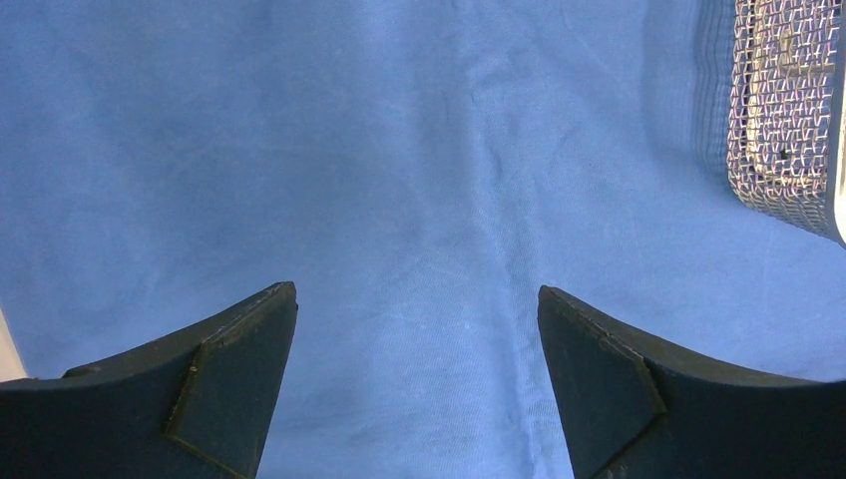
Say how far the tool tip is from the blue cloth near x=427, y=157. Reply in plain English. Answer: Estimated at 88 millimetres.
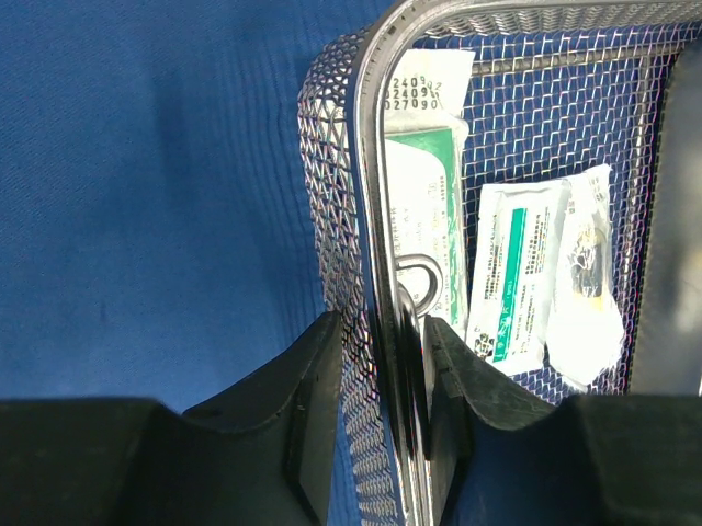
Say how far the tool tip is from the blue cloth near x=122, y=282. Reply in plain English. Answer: Estimated at 78 millimetres.
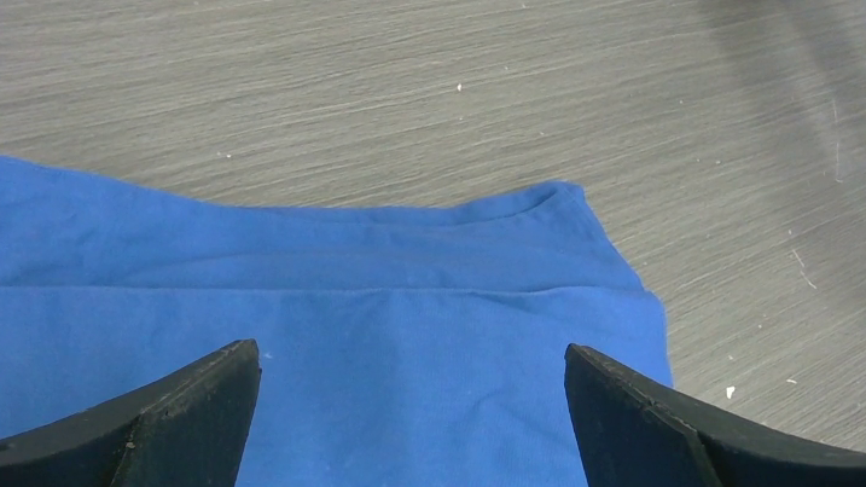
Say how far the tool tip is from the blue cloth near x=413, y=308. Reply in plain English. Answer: Estimated at 115 millimetres.
